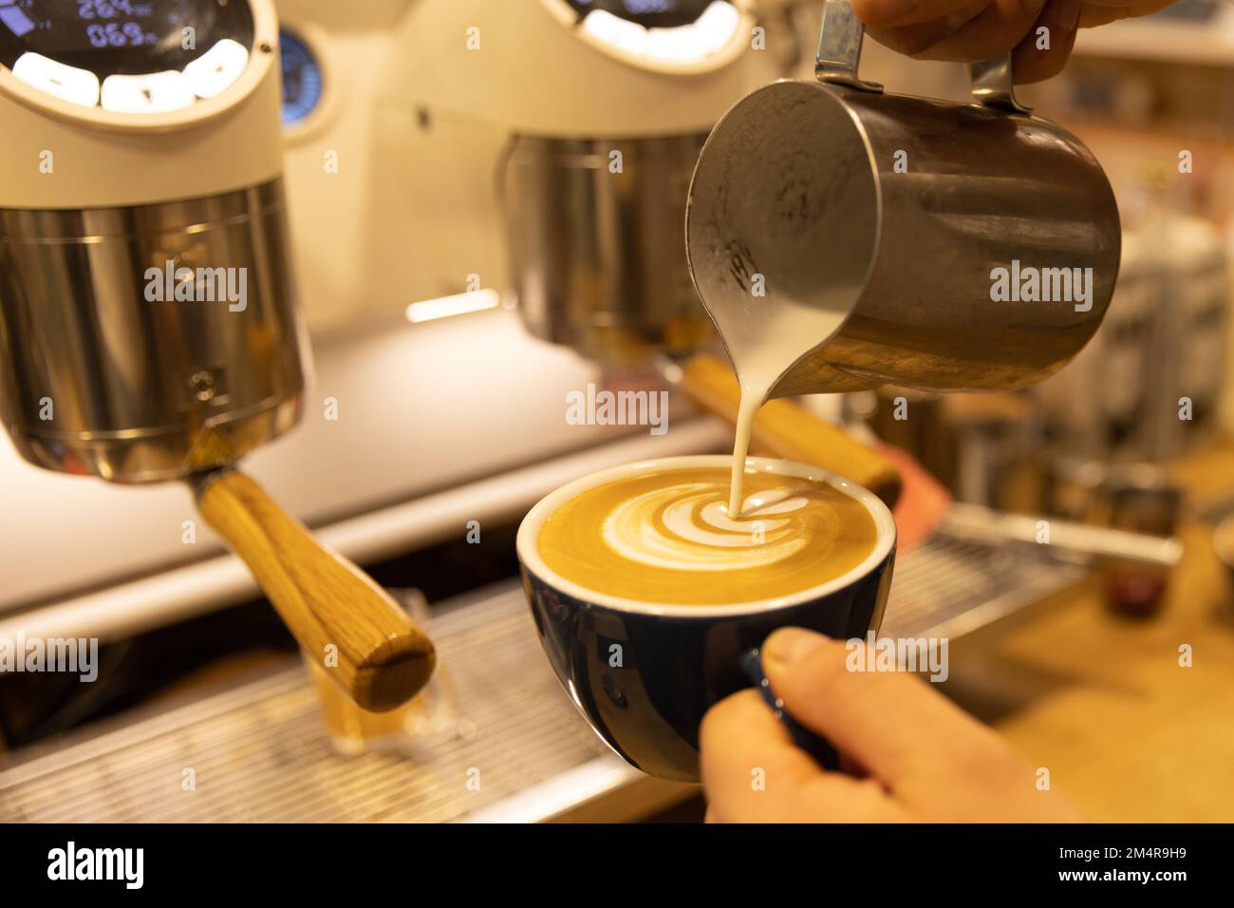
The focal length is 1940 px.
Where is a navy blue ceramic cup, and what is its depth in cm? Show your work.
Pixel: (678, 640)
Edge pixels: (555, 670), (888, 574)
Size in the image = √((888 − 555)² + (670 − 574)²) = 347 px
Real size ≈ 10.1 cm
Depth = focal length × real size ÷ size in the image = 1940 × 10.1 ÷ 347 = 56.5 cm
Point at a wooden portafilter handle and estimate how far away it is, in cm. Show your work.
Pixel: (320, 595)
Edge pixels: (201, 475), (416, 692)
Size in the image = √((416 − 201)² + (692 − 475)²) = 305 px
Real size ≈ 9.6 cm
Depth = focal length × real size ÷ size in the image = 1940 × 9.6 ÷ 305 = 61.1 cm
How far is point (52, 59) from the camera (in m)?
0.66
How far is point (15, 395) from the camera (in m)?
0.70
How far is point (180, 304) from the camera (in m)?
0.69
